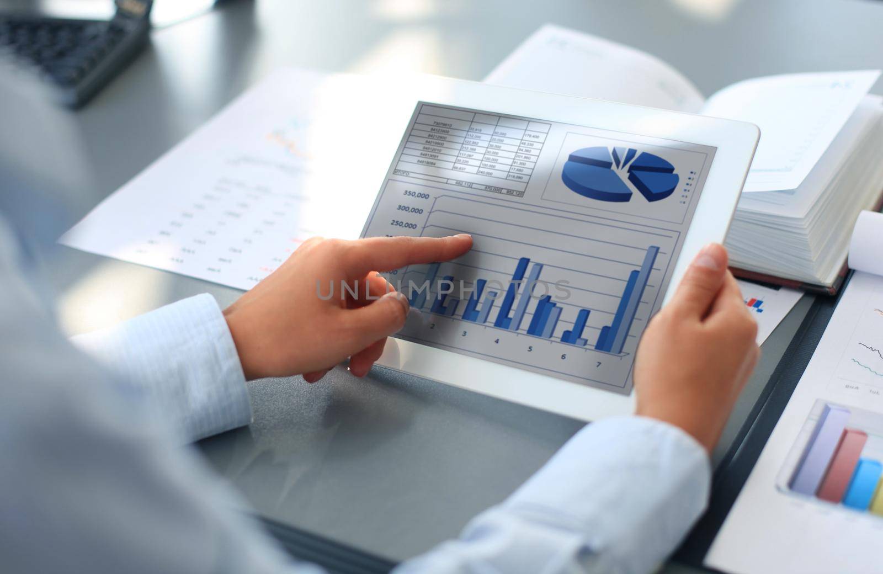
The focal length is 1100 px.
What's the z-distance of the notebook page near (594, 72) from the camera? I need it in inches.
33.5
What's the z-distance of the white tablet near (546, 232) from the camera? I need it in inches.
25.0
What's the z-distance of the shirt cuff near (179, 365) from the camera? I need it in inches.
23.3
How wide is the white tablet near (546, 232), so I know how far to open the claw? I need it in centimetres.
20.5
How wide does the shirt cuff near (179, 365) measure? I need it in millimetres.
63
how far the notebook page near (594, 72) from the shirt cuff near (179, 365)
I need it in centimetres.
42.1
